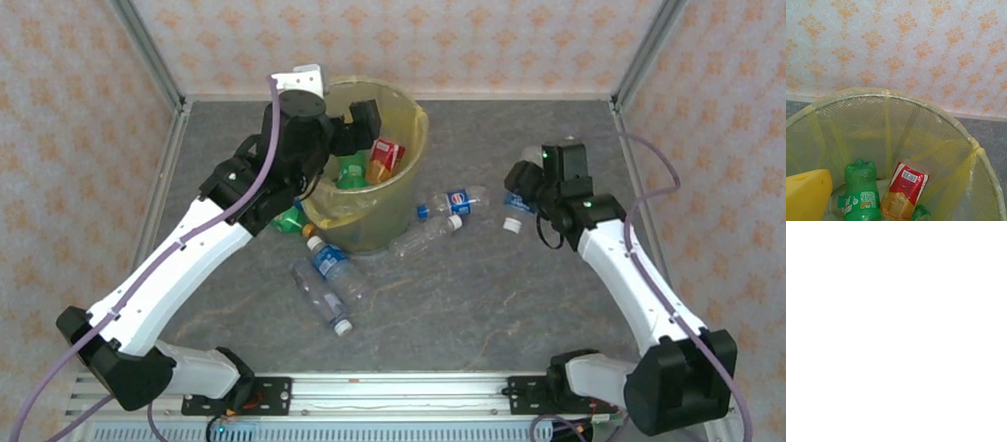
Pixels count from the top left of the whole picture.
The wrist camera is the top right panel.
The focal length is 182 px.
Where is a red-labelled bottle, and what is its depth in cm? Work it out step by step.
Position in the image: (904, 184)
Edge pixels: (889, 185), (919, 198)
Apparent span = √((919 - 889)² + (198 - 185)²) = 33 px
Physical span ≈ 5.4 cm
Distance = focal length × physical span / apparent span = 182 × 5.4 / 33 = 29.8 cm
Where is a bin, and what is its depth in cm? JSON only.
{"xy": [886, 119], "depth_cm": 28.8}
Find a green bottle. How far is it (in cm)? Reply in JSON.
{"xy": [861, 191], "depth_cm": 31.4}
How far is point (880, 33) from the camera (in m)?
0.468
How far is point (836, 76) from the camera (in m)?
0.544
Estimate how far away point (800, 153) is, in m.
0.209
